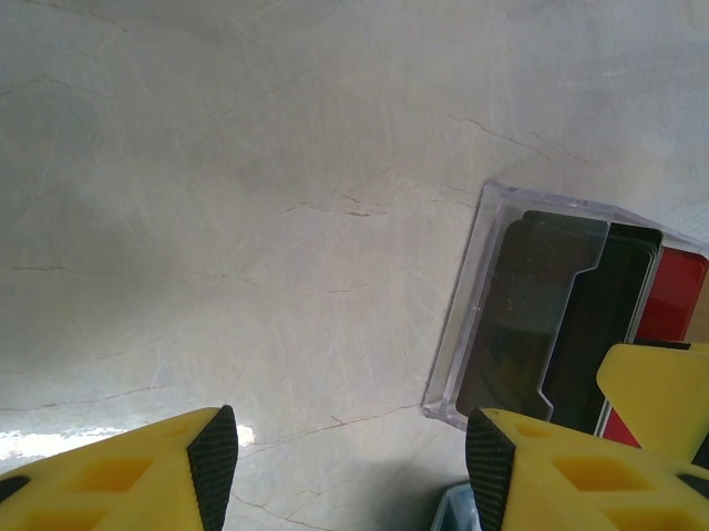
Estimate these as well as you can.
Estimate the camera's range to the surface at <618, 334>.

Around 16 cm

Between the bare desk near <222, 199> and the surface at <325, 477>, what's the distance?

Around 11 cm

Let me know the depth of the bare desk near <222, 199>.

Around 12 cm

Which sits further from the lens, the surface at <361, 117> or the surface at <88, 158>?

The surface at <361, 117>

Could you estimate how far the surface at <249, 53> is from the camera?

Around 12 cm

